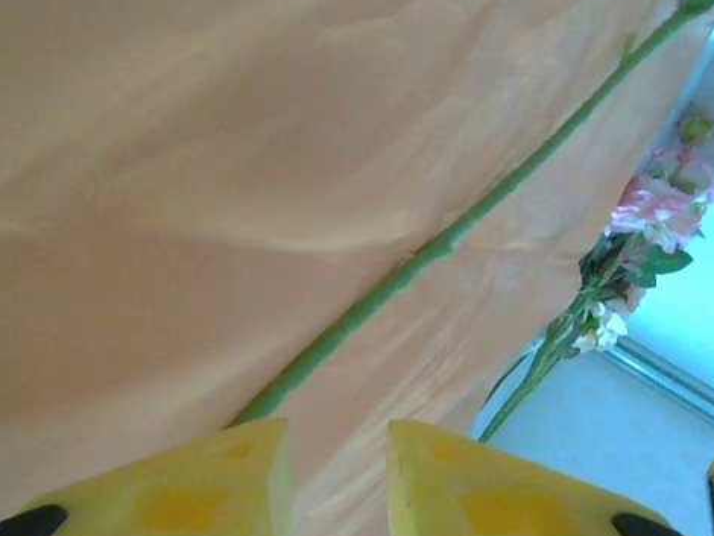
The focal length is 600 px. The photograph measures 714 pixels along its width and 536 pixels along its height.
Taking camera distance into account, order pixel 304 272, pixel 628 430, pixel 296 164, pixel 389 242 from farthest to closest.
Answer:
1. pixel 628 430
2. pixel 389 242
3. pixel 304 272
4. pixel 296 164

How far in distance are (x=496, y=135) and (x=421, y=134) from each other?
0.048 metres

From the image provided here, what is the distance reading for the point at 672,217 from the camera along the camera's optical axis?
1.603ft

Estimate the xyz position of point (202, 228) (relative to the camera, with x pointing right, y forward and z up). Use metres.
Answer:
(-0.023, 0.087, 0.006)

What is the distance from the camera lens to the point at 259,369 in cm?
12.8

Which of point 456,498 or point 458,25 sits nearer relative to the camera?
point 456,498

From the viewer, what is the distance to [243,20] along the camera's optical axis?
71mm

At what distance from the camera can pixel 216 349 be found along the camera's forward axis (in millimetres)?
109

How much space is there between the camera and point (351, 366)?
0.582 feet

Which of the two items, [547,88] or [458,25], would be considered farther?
[547,88]

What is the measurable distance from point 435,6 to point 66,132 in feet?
0.233

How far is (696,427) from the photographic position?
2.786 feet

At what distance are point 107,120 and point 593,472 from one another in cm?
88.4

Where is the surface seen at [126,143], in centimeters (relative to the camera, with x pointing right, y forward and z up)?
(-2.7, 6.7, 1.4)

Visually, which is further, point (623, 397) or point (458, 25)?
point (623, 397)

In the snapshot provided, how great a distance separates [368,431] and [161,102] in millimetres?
194

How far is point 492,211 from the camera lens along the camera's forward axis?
0.673 ft

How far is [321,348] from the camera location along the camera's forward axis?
0.146 m

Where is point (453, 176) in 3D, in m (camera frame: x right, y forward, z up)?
(0.026, 0.161, 0.024)

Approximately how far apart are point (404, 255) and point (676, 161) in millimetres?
455

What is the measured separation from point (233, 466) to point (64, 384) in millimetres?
28

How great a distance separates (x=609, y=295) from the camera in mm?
636

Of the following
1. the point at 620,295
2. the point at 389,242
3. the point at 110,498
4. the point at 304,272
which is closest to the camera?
the point at 110,498
